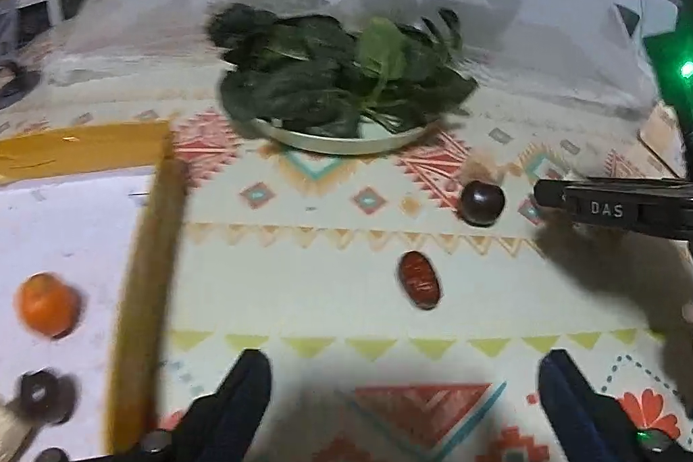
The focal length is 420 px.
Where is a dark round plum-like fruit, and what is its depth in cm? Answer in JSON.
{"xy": [482, 202], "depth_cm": 25.3}
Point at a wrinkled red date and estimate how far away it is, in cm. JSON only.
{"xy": [420, 280], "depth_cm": 20.9}
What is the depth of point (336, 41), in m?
0.265
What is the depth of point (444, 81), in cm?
28.5
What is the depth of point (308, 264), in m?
0.223
